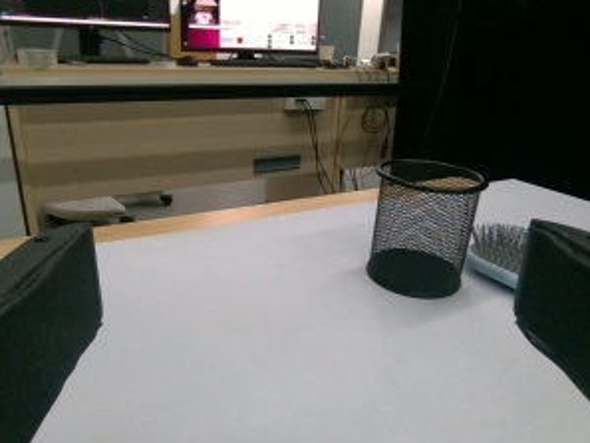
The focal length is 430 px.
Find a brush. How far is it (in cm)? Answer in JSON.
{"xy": [497, 239], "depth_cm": 41.2}
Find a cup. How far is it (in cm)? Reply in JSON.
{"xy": [432, 189], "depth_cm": 32.5}
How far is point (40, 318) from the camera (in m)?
0.07
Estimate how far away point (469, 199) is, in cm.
33.4
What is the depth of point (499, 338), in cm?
31.2
